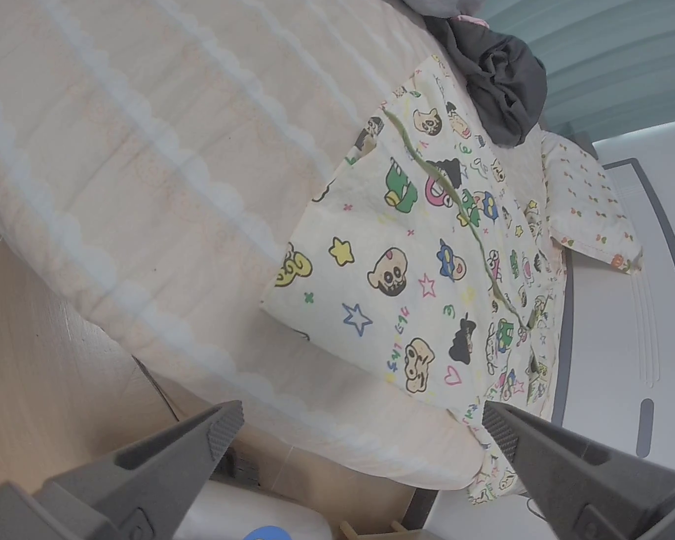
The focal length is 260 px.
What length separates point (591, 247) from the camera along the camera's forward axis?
58.7 centimetres

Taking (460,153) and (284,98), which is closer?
(284,98)

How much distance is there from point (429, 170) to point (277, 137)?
166mm

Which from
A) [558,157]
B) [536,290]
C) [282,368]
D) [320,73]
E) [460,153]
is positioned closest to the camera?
[282,368]

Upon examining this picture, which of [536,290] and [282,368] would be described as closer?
[282,368]

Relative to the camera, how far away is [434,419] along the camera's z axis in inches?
8.76

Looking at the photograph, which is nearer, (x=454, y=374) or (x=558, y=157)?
(x=454, y=374)

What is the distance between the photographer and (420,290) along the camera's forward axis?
0.23m

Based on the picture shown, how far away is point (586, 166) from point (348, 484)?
1502 mm

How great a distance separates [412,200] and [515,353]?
0.32 m

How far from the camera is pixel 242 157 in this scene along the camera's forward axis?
0.16 metres

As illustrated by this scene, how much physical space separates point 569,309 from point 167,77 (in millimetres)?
1086

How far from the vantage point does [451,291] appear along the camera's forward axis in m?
0.25

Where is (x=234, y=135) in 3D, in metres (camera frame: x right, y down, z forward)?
(-0.070, -0.089, 0.155)

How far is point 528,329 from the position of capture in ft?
1.16

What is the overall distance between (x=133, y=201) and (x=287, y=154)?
0.346 feet

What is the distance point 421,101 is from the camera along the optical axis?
28.6 centimetres

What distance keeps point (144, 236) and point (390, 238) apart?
0.18 m

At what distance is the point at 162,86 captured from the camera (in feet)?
0.42

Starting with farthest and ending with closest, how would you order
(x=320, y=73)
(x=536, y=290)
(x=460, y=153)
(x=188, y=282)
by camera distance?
(x=536, y=290), (x=460, y=153), (x=320, y=73), (x=188, y=282)

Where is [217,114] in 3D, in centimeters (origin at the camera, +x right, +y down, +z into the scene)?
(-8.1, -10.4, 14.9)

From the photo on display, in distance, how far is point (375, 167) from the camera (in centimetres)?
17.2

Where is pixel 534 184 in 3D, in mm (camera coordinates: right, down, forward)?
(567, -257, 599)
